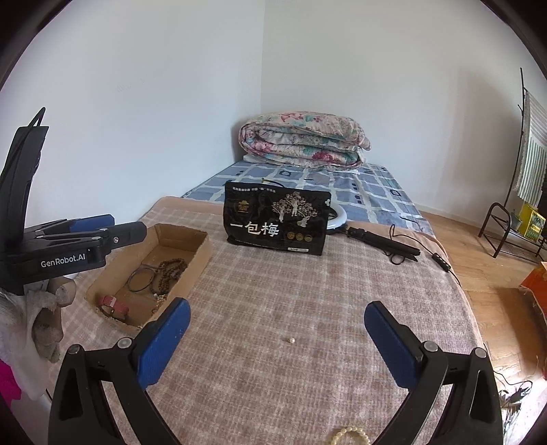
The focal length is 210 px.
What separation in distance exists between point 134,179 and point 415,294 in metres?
0.82

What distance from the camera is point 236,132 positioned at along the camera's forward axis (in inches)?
45.76

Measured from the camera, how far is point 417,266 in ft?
1.47

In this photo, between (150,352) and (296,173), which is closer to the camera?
(150,352)

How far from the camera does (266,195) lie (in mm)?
448

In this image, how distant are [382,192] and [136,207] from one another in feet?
3.44

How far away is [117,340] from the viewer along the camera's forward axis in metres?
0.26

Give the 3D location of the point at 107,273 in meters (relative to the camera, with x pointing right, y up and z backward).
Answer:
(-0.335, -0.071, -0.315)

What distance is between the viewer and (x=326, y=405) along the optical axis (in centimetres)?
21.0

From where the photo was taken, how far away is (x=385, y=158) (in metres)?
1.40

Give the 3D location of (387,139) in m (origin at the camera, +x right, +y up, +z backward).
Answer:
(0.855, 0.755, -1.314)

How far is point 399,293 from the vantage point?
1.239 feet

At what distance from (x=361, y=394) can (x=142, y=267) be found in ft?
1.61

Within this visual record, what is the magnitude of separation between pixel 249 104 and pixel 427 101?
137.0cm

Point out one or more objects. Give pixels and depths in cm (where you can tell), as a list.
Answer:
- open cardboard box (191, 259)
- red strap (110, 301): 25.7 cm
- brown bead string (170, 270)
- tiny pale bead (292, 339): 30.0 cm
- black folded stand (386, 243): 49.6 cm
- cream bead bracelet (348, 436)

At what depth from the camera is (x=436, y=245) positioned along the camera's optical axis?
1.752 ft

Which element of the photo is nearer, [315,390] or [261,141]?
[315,390]

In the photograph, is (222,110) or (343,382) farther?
(222,110)
